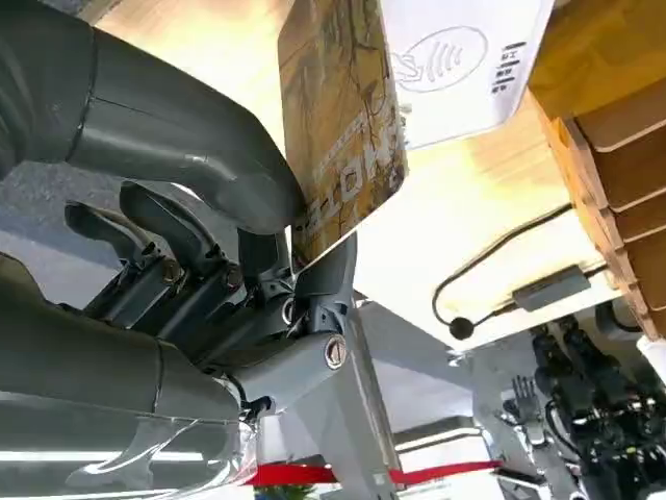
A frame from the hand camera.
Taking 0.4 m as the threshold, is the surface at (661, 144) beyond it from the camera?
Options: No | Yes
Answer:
No
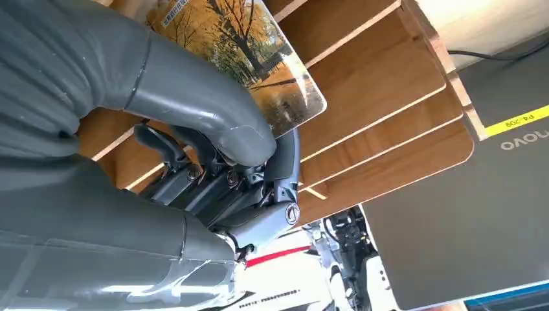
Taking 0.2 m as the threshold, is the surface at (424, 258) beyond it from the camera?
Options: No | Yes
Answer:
Yes
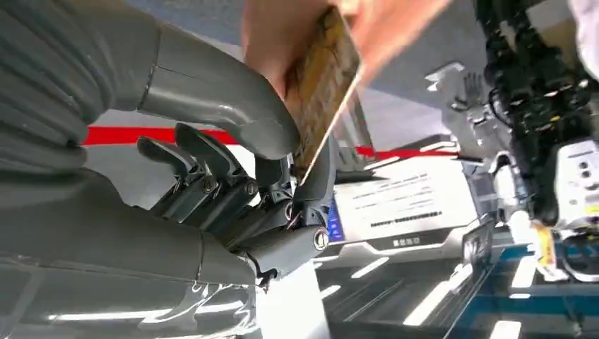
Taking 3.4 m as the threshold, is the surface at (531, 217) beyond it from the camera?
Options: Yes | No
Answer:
No
